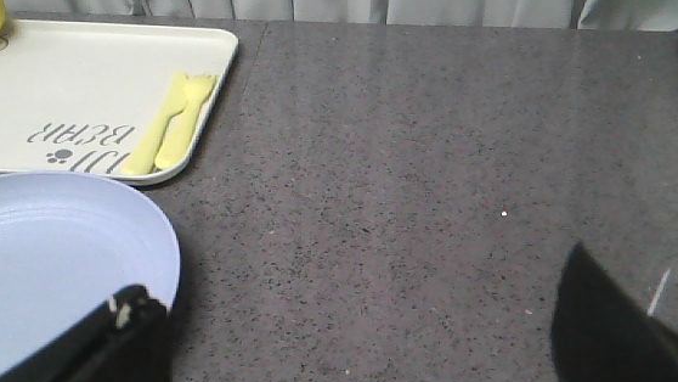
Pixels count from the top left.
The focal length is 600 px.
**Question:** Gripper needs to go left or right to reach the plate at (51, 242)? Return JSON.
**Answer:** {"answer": "left"}

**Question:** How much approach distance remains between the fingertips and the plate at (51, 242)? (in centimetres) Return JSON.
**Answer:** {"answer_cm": 26.8}

